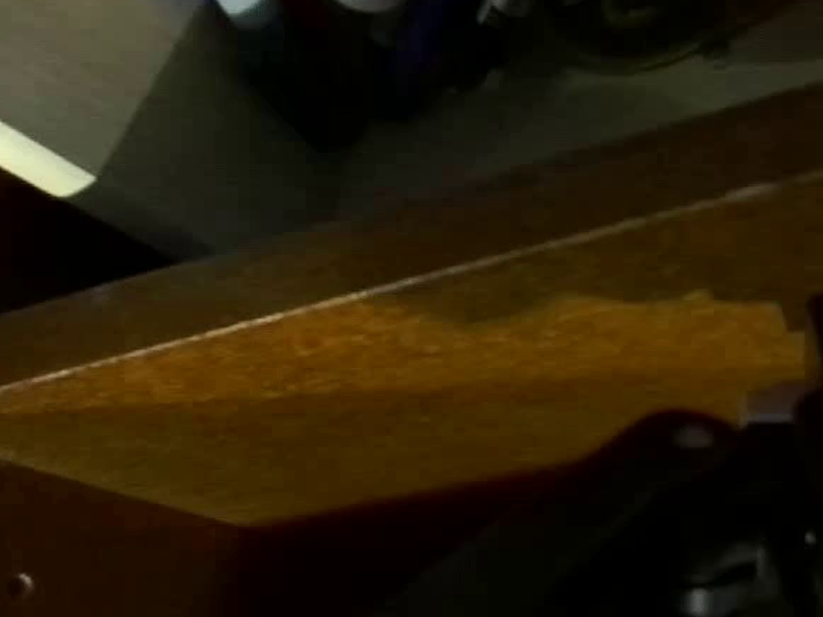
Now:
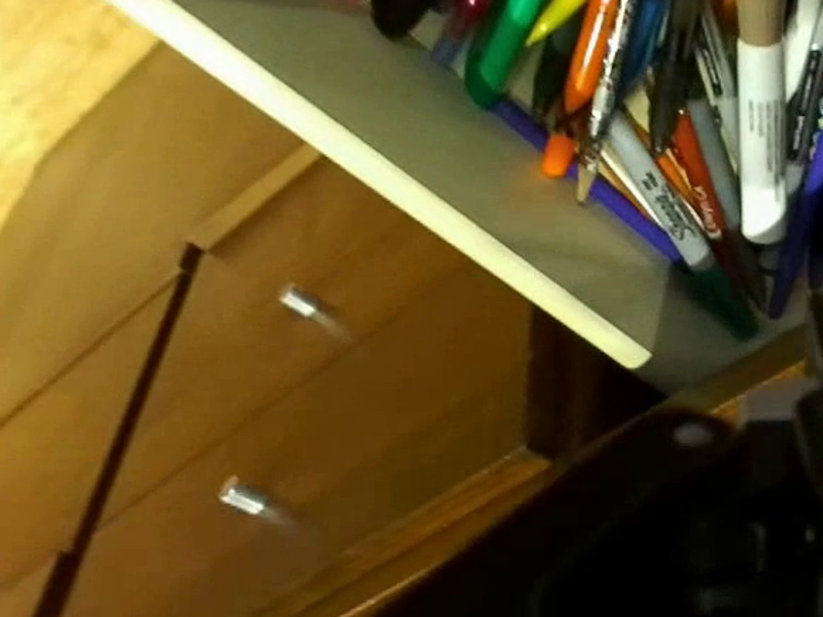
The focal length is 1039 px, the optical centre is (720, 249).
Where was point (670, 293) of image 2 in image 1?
[186, 57]
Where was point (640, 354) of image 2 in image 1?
[76, 177]
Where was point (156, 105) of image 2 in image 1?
out of view
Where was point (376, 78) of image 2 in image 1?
out of view
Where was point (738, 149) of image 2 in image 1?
out of view
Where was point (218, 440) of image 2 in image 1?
out of view
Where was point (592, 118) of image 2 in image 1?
out of view
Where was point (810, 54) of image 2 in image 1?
out of view
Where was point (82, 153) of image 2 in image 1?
out of view
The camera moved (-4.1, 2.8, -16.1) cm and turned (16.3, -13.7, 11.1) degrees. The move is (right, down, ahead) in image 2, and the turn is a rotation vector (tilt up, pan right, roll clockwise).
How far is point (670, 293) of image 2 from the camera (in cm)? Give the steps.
Same point in image 1: (186, 57)
Lens distortion: small
With the camera's turn undone = (186, 57) rotated by (-16.3, 13.7, -11.1) degrees = (474, 433)
Shift in x = 474 - 670 = -196 px
Pixels from centre = 474 - 720 = -246 px
Depth = (focal length * move right - pixels from centre * move ahead) / shift = (1039 * (-4.1) - (-246) * (-16.1)) / (-196) = (-4259.9 - 3960.6) / (-196) = -8220.5 / (-196) = 41.9 cm
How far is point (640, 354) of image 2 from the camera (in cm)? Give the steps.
Same point in image 1: (76, 177)
Lens distortion: small
With the camera's turn undone = (76, 177) rotated by (-16.3, 13.7, -11.1) degrees = (391, 562)
Shift in x = 391 - 640 = -249 px
Pixels from centre = 391 - 720 = -329 px
Depth = (focal length * move right - pixels from centre * move ahead) / shift = (1039 * (-4.1) - (-329) * (-16.1)) / (-249) = (-4259.9 - 5296.9) / (-249) = -9556.8 / (-249) = 38.4 cm
